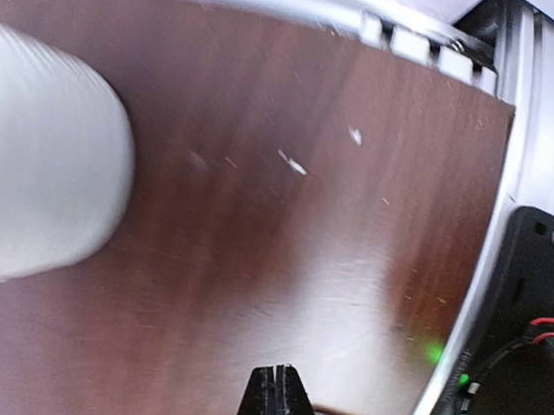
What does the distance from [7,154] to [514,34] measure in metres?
0.25

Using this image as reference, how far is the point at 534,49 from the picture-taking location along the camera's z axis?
145 mm

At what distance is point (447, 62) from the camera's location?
0.16m

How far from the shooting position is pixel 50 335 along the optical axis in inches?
5.86

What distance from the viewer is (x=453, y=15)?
182 mm

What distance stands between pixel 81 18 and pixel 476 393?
0.28 m

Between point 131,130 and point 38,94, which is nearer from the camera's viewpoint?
point 38,94

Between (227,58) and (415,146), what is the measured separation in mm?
96

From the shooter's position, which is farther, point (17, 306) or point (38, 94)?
point (17, 306)

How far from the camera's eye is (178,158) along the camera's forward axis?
0.14 metres

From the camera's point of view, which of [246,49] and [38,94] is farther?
[246,49]

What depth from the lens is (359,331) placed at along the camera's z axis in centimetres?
15.2

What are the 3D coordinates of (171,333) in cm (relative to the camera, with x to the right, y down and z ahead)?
(-5.0, 6.1, 15.0)

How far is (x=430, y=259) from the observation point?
0.15 meters

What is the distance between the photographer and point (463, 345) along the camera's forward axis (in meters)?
0.15

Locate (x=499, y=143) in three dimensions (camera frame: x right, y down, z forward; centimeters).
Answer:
(11.6, -3.3, 14.8)

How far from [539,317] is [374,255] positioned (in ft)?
0.38

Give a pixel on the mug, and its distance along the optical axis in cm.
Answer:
[21,146], 7.4 cm
